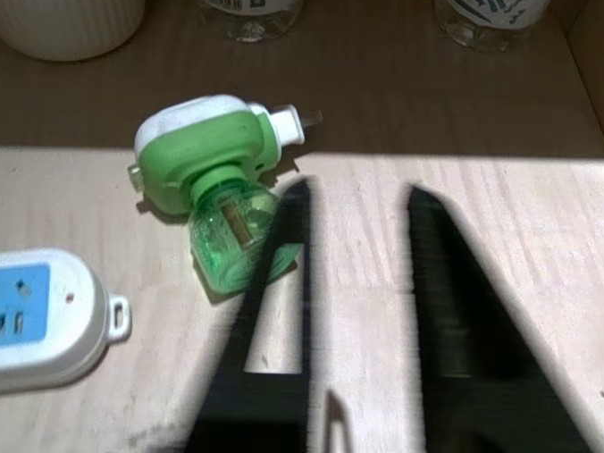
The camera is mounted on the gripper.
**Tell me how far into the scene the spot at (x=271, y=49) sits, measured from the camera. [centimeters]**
Its depth is about 36.5 centimeters.

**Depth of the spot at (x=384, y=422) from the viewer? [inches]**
Its depth is about 9.9 inches.

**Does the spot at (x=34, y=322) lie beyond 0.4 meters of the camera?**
no

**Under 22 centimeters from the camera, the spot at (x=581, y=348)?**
no

